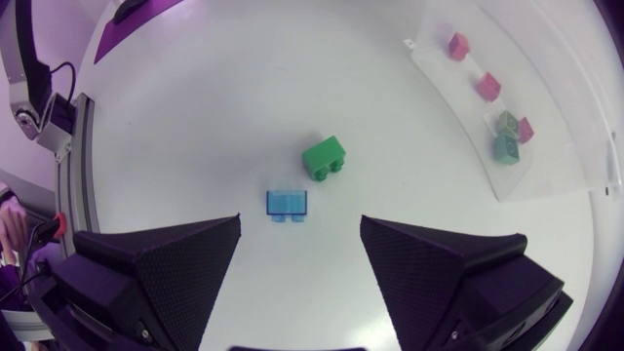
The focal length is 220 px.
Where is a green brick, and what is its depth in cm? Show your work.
Pixel: (325, 159)
Opposite edges: (306, 170), (343, 147)
Size in the image = sqrt((343 - 306)**2 + (170 - 147)**2) = 44 px
Real size ~ 3.5 cm
Distance = focal length * real size / size in the image = 220 * 3.5 / 44 = 17.5 cm
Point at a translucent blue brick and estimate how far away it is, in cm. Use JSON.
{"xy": [289, 203], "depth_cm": 17.0}
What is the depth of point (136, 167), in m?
0.22
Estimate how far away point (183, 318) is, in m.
0.05
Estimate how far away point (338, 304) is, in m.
0.17
